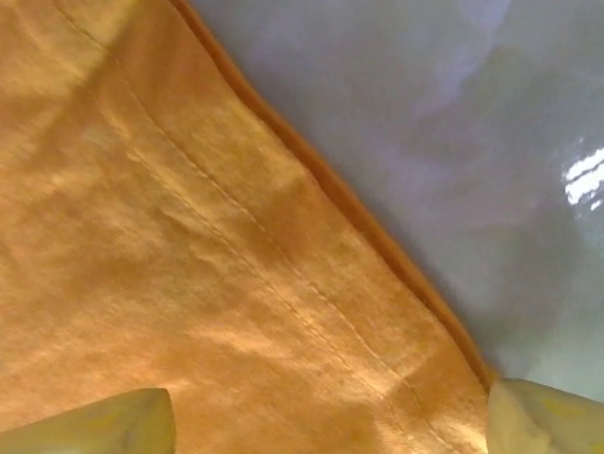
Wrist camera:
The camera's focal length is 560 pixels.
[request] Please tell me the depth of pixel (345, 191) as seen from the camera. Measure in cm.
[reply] I'd estimate 9.8 cm.
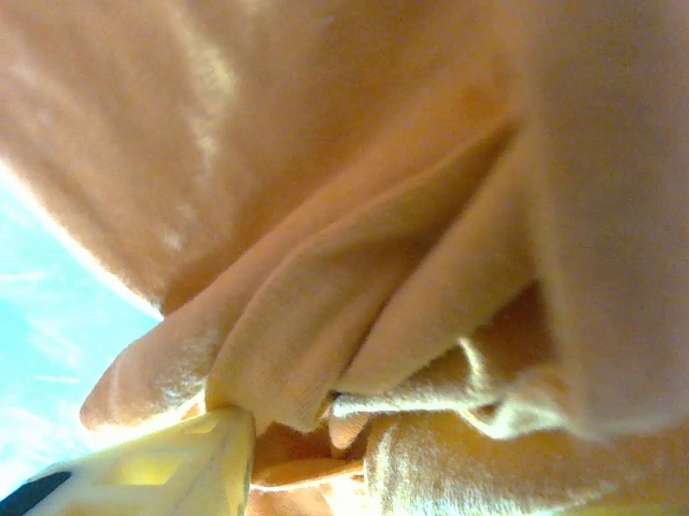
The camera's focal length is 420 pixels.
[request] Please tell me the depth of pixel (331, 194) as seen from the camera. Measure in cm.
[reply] I'd estimate 7.3 cm.
